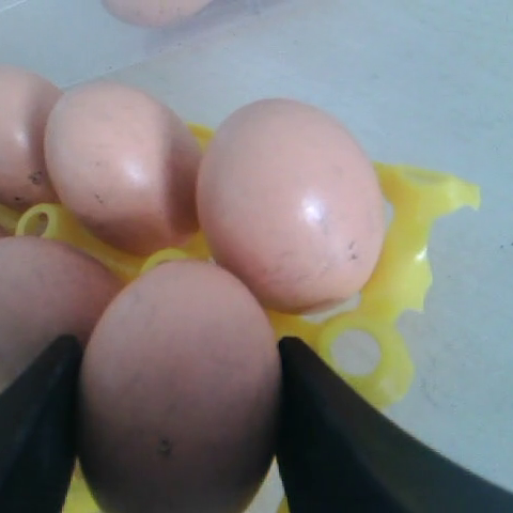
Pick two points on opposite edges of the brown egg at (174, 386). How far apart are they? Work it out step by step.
True span: about 3.6 cm
Opposite edges: (80, 386), (279, 386)
Span in the image = 279 - 80 = 199 px
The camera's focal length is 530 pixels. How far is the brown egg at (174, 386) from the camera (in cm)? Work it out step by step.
Depth = focal length * true span / span in the image = 530 * 3.6 / 199 = 9.6 cm
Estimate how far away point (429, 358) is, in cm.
13.9
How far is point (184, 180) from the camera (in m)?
0.139
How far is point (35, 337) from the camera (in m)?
0.112
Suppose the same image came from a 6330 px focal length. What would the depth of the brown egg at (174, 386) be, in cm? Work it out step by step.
Depth = focal length * true span / span in the image = 6330 * 3.6 / 199 = 114.5 cm
